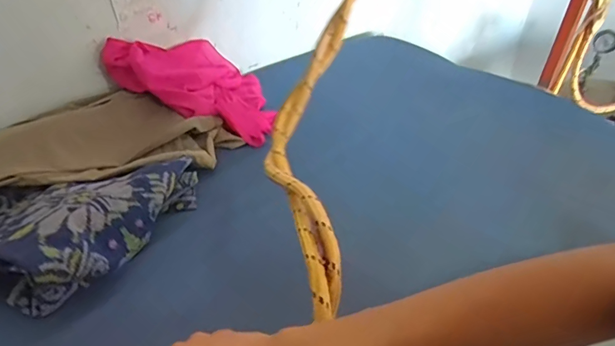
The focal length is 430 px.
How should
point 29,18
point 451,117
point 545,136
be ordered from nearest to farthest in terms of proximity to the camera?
point 29,18 → point 545,136 → point 451,117

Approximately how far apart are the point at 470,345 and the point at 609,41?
135.3 centimetres

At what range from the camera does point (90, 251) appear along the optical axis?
482mm

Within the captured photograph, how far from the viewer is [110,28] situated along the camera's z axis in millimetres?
747

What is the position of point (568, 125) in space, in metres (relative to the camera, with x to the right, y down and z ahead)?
(0.482, -0.087, 0.800)

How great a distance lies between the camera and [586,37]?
0.914m

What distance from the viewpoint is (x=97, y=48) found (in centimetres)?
74.6

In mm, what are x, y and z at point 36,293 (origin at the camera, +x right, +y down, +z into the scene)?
(-296, 132, 472)

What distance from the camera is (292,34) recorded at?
996 millimetres

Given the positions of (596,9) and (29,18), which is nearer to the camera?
(29,18)

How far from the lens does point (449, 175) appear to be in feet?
3.139

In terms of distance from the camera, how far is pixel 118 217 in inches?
20.66

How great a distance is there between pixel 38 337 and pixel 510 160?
2.724ft

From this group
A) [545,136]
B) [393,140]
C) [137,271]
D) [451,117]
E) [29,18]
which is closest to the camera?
[137,271]

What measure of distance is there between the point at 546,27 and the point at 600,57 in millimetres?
504

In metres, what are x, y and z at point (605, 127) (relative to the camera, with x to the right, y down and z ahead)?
(0.564, -0.086, 0.817)

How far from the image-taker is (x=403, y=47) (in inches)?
44.43

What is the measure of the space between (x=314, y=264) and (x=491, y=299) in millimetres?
148

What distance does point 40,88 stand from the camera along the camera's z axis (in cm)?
70.9

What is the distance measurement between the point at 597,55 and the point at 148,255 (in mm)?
1422

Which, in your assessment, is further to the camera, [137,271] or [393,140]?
[393,140]

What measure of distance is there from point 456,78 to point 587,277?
0.763m

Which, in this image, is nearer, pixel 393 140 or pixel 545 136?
pixel 545 136
